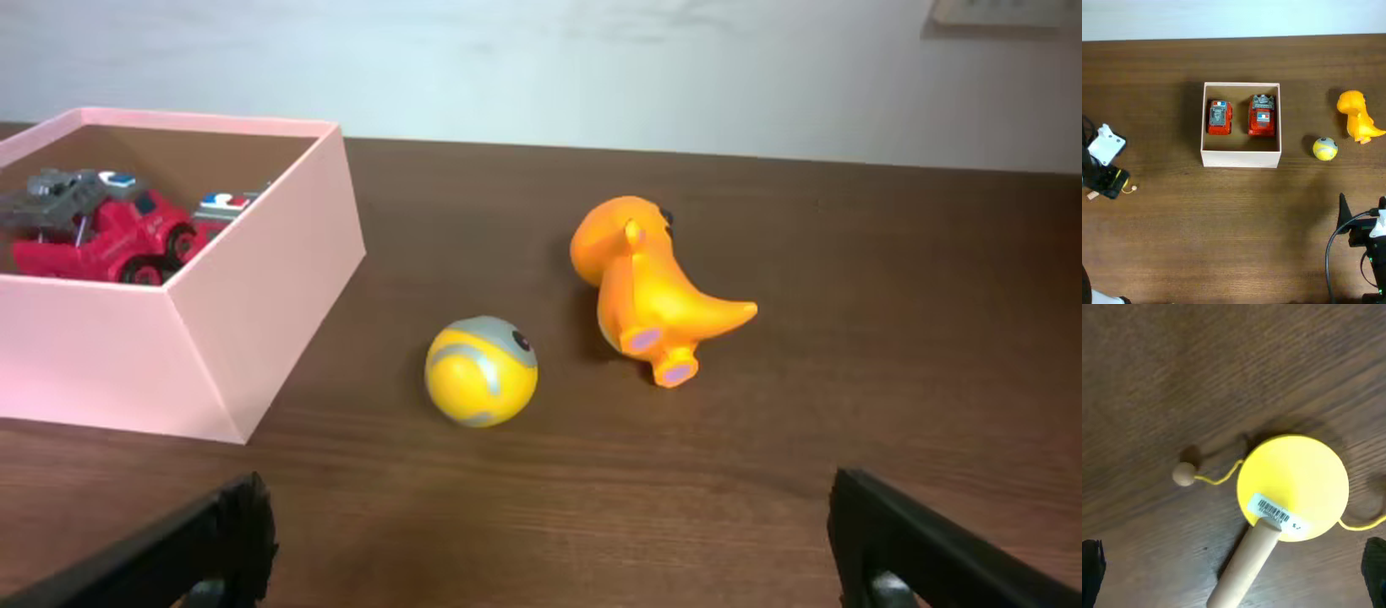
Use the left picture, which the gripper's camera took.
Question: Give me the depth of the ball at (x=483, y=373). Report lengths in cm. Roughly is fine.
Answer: I'd estimate 28 centimeters.

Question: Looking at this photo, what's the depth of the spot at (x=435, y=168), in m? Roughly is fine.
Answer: The depth is 0.55 meters.

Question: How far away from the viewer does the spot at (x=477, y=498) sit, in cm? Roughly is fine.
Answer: Somewhere near 26 centimeters.

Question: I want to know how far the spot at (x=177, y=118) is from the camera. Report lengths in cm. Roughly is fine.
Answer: It's roughly 37 centimeters from the lens.

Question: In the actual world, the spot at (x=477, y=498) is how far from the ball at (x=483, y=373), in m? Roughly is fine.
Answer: 0.06 meters

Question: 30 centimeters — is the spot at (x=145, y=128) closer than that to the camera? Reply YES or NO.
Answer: NO

